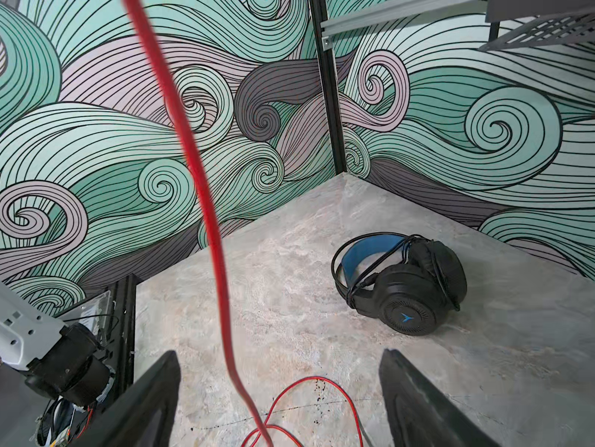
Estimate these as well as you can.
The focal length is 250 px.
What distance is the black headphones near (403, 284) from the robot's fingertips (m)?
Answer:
0.315 m
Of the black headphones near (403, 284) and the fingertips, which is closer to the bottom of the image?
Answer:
the fingertips
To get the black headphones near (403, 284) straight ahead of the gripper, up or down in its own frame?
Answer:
down
